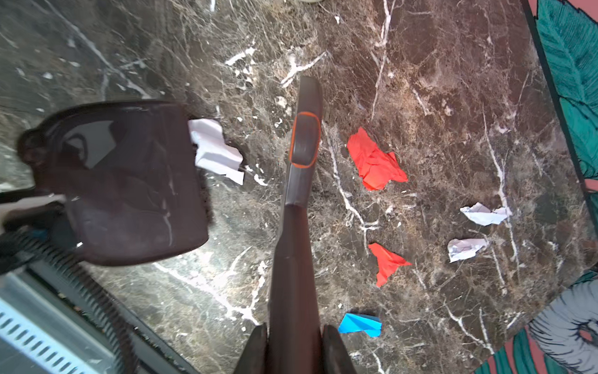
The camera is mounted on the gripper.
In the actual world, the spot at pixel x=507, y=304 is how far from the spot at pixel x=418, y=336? Approximately 19.4 cm.
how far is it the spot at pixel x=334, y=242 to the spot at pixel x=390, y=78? The distance is about 23.8 cm.
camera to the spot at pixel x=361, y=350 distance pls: The camera is 40.8 cm from the spot at pixel x=361, y=350.
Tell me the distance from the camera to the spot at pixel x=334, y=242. About 36.9 cm.
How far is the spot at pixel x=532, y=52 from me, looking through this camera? Roughly 39.9 cm.
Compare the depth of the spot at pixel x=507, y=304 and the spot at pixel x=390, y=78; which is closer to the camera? The spot at pixel x=390, y=78 is nearer.
